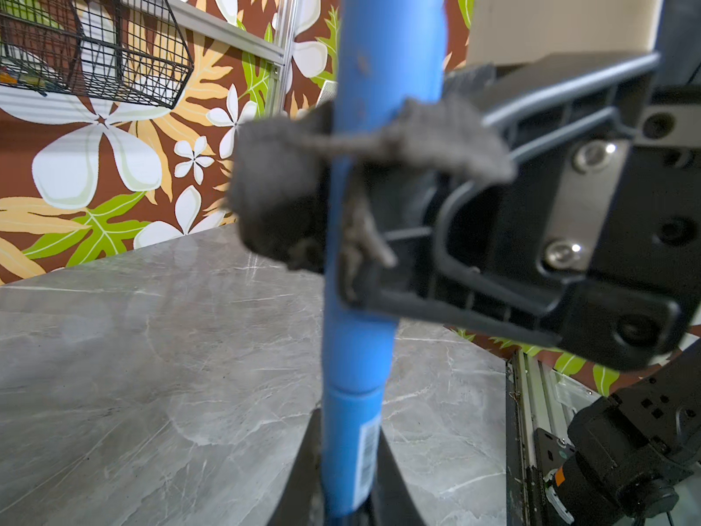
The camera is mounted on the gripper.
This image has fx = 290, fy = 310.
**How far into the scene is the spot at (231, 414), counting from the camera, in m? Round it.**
roughly 0.35 meters

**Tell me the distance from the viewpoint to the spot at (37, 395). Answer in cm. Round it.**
roughly 31 centimeters

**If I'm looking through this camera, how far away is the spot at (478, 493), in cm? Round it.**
roughly 37 centimeters

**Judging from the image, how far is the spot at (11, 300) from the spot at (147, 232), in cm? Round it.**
roughly 22 centimeters

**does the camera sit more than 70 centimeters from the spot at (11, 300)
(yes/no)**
no

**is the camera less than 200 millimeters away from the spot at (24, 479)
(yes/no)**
no

